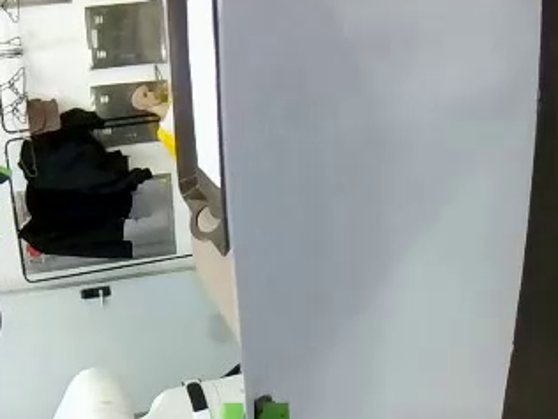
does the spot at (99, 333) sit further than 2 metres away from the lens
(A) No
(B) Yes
(B)

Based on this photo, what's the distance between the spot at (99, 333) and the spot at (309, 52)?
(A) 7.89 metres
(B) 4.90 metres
(B)

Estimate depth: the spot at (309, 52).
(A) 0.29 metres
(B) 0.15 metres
(B)

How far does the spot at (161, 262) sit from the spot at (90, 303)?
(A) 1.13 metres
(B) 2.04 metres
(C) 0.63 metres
(C)

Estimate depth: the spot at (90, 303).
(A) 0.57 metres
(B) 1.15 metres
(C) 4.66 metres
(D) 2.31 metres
(C)

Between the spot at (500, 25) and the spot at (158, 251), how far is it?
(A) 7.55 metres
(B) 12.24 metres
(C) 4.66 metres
(C)

